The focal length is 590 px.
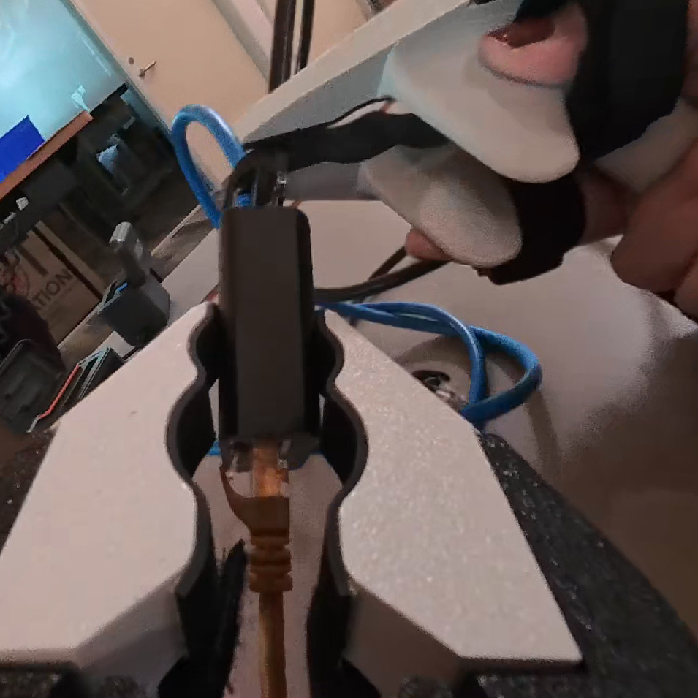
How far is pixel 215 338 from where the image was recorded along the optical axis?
123mm

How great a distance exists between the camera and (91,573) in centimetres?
6.6

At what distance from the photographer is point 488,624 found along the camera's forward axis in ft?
0.223

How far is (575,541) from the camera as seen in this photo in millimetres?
81

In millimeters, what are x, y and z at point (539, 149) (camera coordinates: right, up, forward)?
(41, 46, 147)

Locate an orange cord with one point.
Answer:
(267,583)

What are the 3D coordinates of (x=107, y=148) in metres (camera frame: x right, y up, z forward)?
(-1.690, 1.345, 3.825)

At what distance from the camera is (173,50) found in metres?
4.043

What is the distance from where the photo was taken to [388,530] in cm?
7.8

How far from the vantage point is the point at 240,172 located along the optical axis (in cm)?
14.9

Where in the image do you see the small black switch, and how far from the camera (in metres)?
[265, 317], 0.123 metres

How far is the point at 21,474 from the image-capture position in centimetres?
7.8
